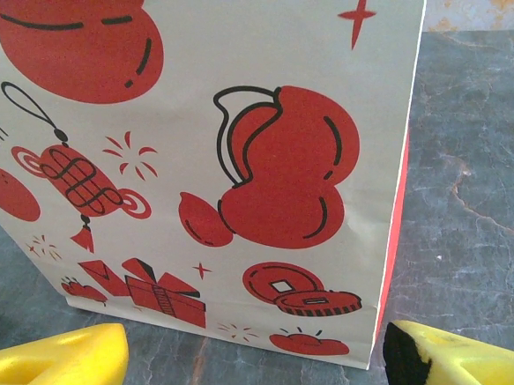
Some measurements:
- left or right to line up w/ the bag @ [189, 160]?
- Left, as far as I can tell.
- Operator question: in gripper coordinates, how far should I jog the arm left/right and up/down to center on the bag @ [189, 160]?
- The gripper should go 1.9 cm to the left and 3.9 cm up.
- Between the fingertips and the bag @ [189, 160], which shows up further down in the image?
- The fingertips are further down in the image.
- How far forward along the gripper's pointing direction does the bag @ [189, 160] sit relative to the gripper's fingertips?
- About 3.7 cm, forward only.
